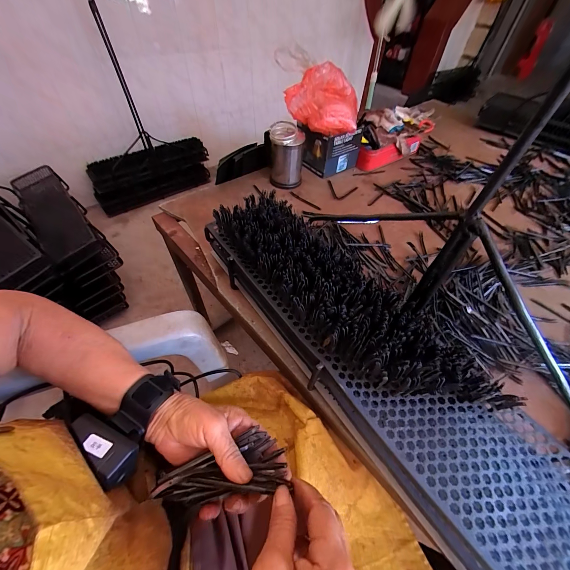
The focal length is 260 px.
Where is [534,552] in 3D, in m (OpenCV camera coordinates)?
(0.204, 0.219, 0.217)

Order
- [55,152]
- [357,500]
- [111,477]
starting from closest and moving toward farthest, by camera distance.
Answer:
1. [111,477]
2. [357,500]
3. [55,152]

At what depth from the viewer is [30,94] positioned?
1.008 meters

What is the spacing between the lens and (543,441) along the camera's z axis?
26.9 cm

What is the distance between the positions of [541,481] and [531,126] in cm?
31.0

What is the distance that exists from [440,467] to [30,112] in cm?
164.2

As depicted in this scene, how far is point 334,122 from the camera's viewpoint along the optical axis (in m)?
0.642

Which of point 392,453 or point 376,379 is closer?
point 392,453

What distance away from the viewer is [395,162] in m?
0.778

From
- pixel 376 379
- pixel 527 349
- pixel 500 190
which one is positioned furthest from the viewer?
pixel 500 190

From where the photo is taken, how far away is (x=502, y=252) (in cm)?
56.0

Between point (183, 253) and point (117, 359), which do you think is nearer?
point (117, 359)

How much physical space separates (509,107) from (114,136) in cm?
155.6

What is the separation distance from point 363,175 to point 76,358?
2.464 feet

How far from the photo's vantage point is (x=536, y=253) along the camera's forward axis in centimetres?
54.9

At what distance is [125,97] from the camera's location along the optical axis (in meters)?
1.085

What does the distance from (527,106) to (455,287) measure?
81.1 cm

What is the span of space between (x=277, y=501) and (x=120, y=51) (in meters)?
1.630

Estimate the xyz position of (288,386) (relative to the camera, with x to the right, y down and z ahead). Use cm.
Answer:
(0.5, 16.1, 42.1)

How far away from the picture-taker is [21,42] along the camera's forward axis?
0.900 m

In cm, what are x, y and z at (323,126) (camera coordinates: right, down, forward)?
(9.1, -37.9, 63.4)

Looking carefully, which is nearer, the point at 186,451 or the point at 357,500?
the point at 186,451

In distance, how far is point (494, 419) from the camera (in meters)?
0.279
